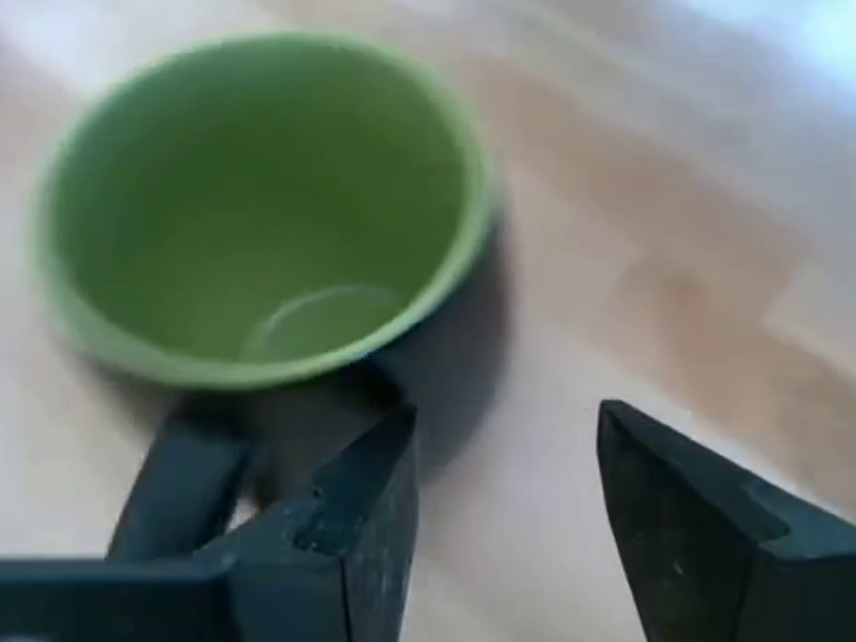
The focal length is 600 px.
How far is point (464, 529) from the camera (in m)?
0.184
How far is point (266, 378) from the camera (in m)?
0.104
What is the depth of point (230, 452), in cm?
10.9
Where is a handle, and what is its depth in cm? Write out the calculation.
Pixel: (184, 487)
Edge pixels: (140, 473), (231, 512)
Apparent size = sqrt((231 - 140)^2 + (512 - 473)^2) = 99 px
True size ≈ 1.8 cm
Distance from the camera = focal length * true size / apparent size = 600 * 1.8 / 99 = 10.9 cm
